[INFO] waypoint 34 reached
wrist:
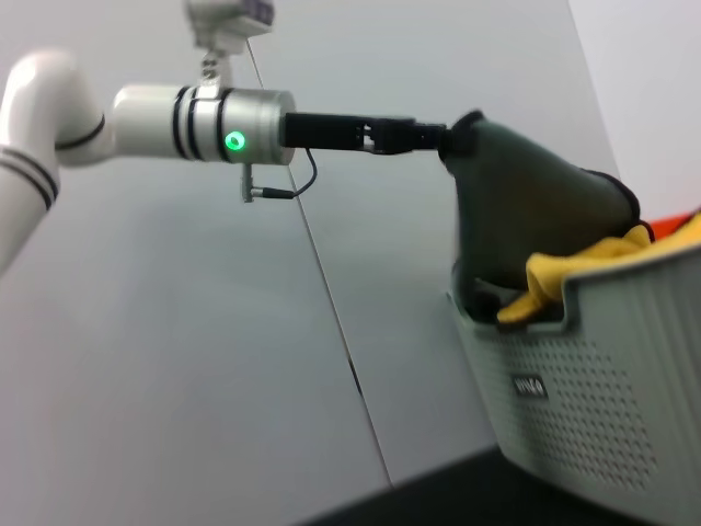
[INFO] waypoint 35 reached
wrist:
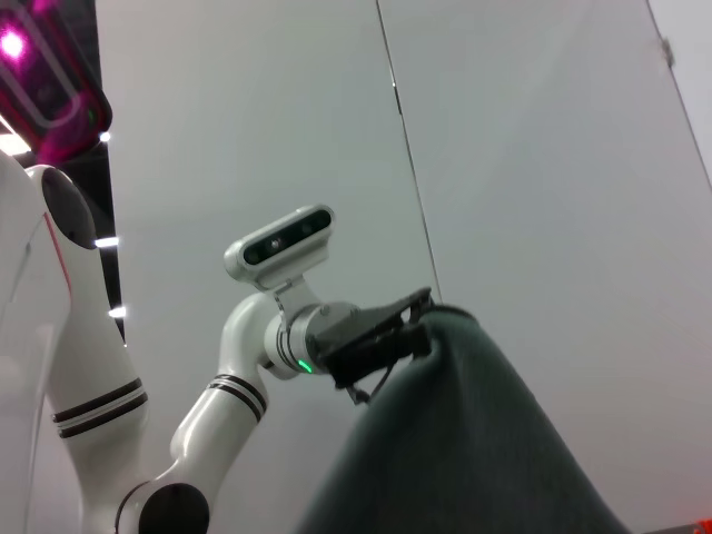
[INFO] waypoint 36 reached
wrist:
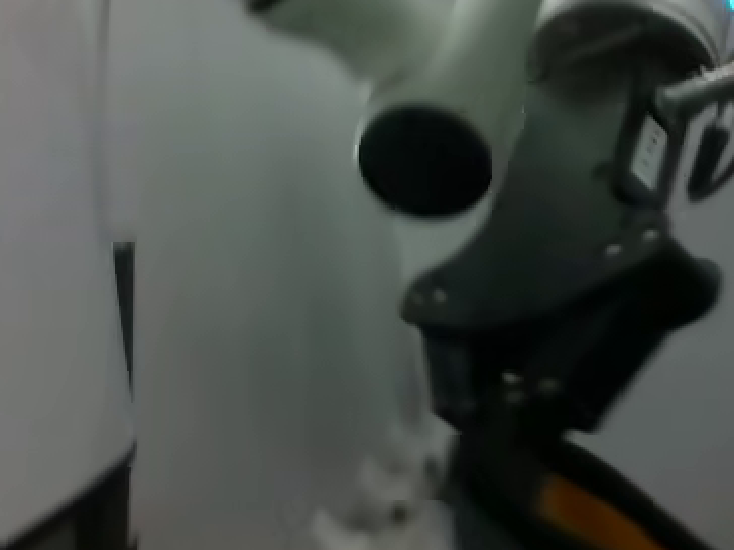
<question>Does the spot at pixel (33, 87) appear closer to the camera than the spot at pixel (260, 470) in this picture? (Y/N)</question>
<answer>Y</answer>
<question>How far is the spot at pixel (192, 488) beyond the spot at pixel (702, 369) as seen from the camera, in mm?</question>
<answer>1541 millimeters</answer>
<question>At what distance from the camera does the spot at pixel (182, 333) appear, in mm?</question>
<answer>2121 millimeters</answer>
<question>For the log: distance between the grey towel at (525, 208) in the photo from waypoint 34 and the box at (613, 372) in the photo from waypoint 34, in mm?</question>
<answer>140 millimeters</answer>
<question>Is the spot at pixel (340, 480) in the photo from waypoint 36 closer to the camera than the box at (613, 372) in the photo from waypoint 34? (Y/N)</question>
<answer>N</answer>
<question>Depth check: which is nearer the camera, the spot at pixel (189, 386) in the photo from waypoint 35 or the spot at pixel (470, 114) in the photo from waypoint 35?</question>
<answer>the spot at pixel (189, 386) in the photo from waypoint 35</answer>
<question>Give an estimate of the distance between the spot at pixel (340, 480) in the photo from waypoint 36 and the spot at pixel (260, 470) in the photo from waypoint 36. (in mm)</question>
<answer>201 millimeters</answer>
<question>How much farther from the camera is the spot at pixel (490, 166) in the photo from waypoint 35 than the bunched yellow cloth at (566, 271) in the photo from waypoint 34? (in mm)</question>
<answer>437 millimeters</answer>
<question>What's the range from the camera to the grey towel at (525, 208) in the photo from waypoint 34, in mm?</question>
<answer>525 millimeters</answer>
